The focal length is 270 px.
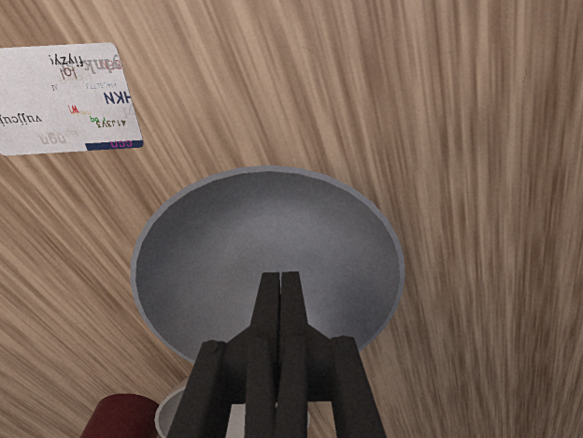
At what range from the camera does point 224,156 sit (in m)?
0.17

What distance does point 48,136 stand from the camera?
0.16 m

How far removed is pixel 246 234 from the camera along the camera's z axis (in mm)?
193

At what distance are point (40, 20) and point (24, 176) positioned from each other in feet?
0.30

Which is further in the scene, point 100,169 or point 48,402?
point 48,402

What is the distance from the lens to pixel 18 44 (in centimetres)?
14.0

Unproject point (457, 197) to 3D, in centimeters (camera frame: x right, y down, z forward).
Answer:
(11.7, -1.5, 19.4)

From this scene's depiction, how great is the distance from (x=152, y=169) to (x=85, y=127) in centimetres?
4.2

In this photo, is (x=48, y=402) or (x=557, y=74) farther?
(x=48, y=402)

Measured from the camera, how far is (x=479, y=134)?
17.5 cm

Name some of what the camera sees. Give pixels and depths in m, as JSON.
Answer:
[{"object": "card", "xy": [61, 100], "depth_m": 0.152}, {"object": "bowl", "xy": [253, 235], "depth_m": 0.194}]

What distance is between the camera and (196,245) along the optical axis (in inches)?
7.35

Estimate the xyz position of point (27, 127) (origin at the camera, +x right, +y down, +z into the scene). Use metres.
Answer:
(-0.153, -0.053, 0.157)

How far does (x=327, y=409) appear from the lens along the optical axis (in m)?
0.30

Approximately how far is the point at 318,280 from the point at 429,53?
6.40 inches

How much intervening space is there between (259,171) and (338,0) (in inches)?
3.83

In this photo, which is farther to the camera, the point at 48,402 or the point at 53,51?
the point at 48,402

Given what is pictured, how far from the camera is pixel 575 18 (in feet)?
0.49
